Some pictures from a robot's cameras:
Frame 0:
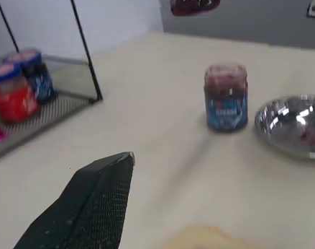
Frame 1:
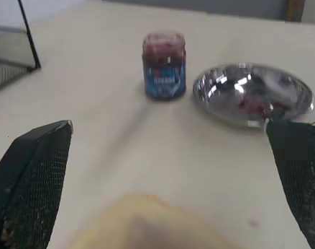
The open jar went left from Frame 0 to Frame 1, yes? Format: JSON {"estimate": "yes"}
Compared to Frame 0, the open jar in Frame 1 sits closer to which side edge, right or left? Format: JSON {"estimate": "left"}
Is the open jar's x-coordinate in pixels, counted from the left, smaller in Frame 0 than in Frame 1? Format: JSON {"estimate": "no"}
